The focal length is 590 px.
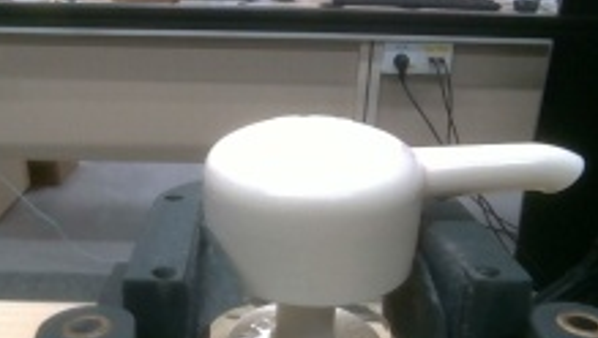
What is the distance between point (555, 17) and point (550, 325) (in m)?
1.157

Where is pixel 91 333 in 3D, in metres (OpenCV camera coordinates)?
(-0.024, 0.019, 0.066)

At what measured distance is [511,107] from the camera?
5.199 feet

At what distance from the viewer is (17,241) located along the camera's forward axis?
1771 mm

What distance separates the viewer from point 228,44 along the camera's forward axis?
4.799 feet

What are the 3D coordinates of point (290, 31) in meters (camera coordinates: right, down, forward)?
(-0.018, -0.256, 1.117)

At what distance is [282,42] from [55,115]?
62.2 cm

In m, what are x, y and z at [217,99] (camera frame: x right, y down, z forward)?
(-0.212, -0.178, 1.514)

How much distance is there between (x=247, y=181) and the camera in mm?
81

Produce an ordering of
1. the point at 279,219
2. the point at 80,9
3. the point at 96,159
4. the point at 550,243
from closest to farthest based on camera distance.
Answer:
the point at 279,219
the point at 80,9
the point at 550,243
the point at 96,159

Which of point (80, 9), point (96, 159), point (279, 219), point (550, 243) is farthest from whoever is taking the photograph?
point (96, 159)

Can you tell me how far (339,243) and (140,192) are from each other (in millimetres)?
2142

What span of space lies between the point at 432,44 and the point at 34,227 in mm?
1331

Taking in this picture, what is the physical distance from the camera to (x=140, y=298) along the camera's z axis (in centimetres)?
7.2

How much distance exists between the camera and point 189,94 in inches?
59.10

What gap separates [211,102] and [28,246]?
762 millimetres

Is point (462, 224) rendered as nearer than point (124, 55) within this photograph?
Yes

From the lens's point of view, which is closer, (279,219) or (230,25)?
(279,219)

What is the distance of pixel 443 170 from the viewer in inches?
3.65

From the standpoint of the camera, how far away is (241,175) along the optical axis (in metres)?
0.082

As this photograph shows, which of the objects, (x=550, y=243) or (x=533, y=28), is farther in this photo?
(x=550, y=243)

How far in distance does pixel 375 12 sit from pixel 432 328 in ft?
3.561

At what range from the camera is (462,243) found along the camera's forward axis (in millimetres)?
85
